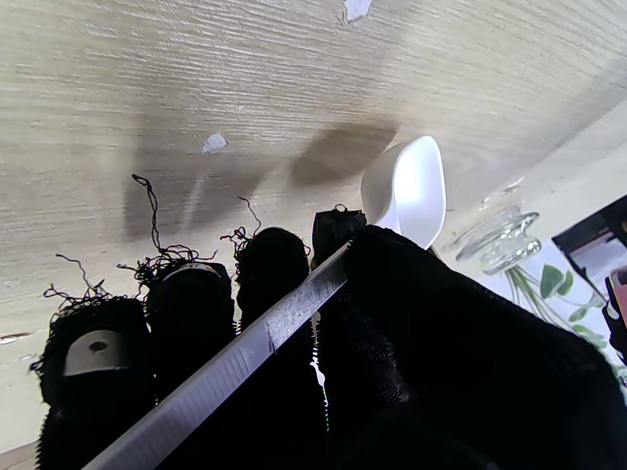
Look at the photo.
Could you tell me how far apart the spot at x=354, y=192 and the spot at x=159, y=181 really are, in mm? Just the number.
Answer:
108
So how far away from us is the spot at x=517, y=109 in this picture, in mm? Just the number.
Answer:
198
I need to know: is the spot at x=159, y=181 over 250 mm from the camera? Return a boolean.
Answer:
False
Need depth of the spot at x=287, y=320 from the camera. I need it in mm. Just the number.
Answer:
86
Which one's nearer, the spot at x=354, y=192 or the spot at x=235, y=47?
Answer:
spot at x=235, y=47
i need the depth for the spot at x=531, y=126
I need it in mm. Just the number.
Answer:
228
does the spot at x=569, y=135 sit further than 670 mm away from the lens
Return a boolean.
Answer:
False
